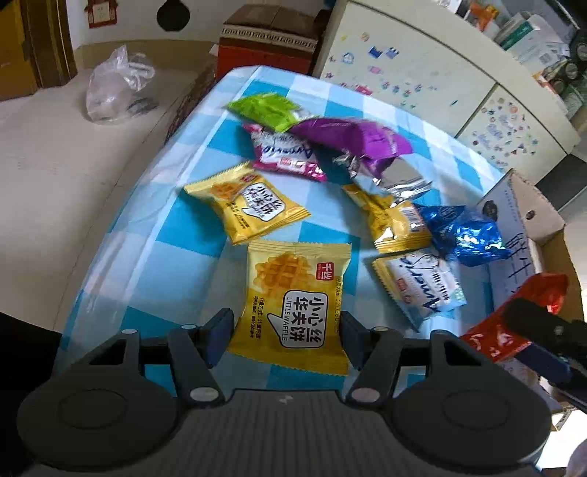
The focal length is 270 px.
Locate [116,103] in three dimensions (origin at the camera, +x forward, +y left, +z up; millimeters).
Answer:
(546, 452, 398)

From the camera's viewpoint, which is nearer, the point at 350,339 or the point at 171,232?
the point at 350,339

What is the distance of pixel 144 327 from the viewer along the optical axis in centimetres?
16.3

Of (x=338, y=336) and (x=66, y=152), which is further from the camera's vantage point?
(x=66, y=152)

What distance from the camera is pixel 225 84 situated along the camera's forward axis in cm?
30.7

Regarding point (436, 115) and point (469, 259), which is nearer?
point (469, 259)

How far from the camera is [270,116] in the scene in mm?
257

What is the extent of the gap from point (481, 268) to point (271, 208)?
0.244 meters

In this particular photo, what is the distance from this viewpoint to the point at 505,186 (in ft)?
0.814

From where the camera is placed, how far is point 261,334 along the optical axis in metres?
0.133

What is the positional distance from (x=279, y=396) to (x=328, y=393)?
0.49 inches

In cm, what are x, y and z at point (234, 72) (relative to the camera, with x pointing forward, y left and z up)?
(32.8, 7.4, 25.9)

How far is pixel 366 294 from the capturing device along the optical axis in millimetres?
208

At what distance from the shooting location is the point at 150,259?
18.5 cm

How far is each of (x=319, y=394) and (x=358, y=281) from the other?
0.518 feet

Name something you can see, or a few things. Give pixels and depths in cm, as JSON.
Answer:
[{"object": "blue checked tablecloth", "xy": [176, 227], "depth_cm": 20.1}, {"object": "plastic bag", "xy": [117, 88], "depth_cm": 50.2}, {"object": "yellow Little Waffle pack", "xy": [293, 293], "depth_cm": 14.1}]

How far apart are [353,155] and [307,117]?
0.077 meters

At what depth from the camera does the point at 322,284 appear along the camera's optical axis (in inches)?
5.69
